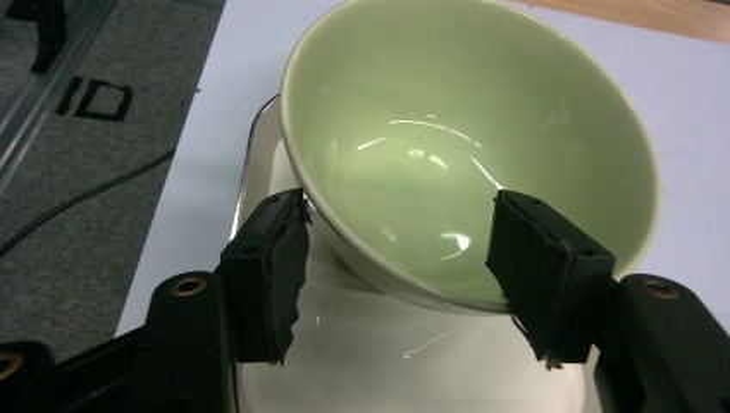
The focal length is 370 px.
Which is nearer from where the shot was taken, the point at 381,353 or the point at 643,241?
the point at 643,241

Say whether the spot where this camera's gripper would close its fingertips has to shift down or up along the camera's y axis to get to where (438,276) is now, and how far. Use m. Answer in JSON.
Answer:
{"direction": "down", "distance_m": 0.021}

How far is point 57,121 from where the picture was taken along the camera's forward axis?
0.803m

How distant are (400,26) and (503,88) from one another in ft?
0.169

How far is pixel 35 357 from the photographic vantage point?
5.3cm

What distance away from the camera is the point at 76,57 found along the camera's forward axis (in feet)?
2.861

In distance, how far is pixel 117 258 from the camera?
2.321ft

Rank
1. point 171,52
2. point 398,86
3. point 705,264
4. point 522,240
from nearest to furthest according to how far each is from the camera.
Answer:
point 522,240
point 398,86
point 705,264
point 171,52

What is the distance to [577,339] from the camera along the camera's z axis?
0.243 ft

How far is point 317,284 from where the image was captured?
0.147 meters

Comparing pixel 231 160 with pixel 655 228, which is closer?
pixel 655 228

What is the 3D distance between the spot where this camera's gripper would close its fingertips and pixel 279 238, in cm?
4.4

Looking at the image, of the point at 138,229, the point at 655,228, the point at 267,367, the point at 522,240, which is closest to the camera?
the point at 522,240

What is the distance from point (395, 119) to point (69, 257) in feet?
2.576

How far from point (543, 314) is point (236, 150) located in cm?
14.1

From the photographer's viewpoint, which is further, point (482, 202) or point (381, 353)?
point (482, 202)

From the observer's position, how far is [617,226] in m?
0.115

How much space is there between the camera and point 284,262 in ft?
0.263

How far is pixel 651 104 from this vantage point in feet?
0.770

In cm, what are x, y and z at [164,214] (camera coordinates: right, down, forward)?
(-8.1, 0.3, 15.1)

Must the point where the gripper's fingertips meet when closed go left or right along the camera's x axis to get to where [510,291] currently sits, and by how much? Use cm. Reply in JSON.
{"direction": "right", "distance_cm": 2.5}

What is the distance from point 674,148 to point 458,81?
0.512 ft

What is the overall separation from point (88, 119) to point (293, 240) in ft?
3.154

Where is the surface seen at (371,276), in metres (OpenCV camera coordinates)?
(0.002, 0.021, 0.112)

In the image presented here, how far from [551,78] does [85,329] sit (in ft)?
2.626

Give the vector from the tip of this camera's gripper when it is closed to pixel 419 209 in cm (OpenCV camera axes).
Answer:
(1.3, -0.5, 4.8)

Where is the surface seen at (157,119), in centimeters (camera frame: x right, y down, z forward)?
(-47.1, -19.8, 84.8)
